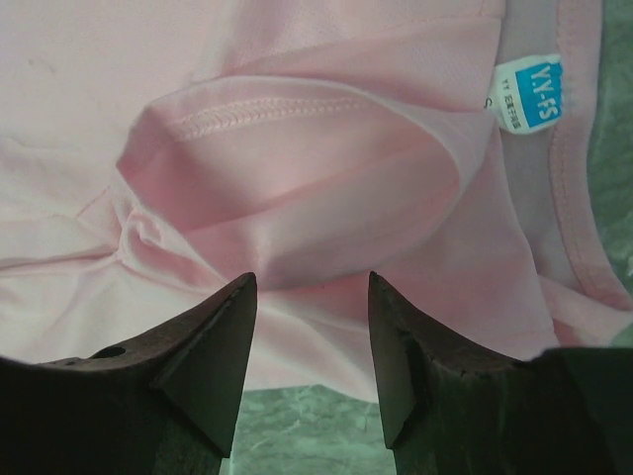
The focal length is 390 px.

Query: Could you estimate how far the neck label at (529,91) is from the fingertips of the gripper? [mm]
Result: 105 millimeters
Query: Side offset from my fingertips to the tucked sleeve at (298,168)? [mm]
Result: 6 millimeters to the left
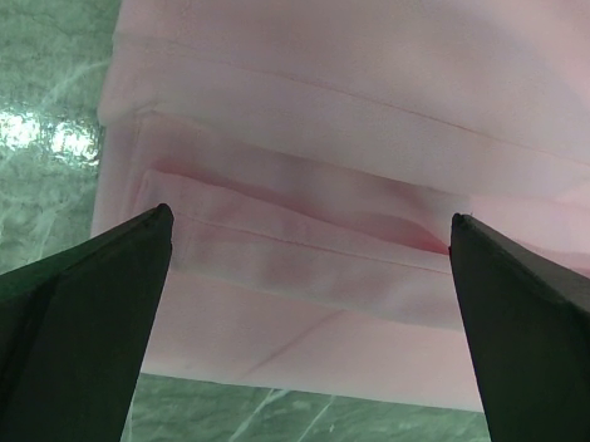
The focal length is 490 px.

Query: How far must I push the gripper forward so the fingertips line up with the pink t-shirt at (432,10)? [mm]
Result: 73 millimeters
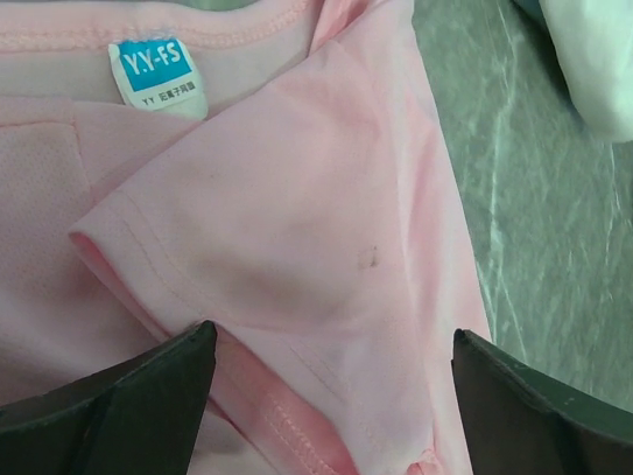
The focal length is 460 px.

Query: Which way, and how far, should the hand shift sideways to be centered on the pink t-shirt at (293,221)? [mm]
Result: 15 millimeters to the left
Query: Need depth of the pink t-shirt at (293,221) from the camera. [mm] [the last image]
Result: 167 millimeters
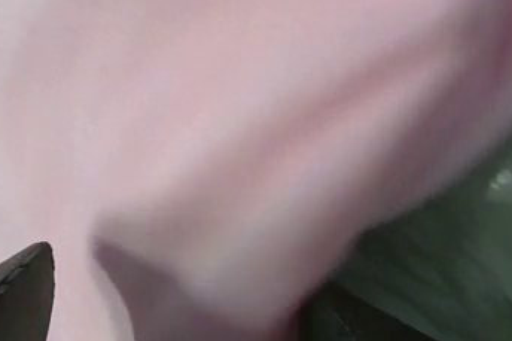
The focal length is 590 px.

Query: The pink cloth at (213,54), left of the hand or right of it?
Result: Right
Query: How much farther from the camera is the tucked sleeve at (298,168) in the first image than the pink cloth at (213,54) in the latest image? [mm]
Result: 37 millimeters
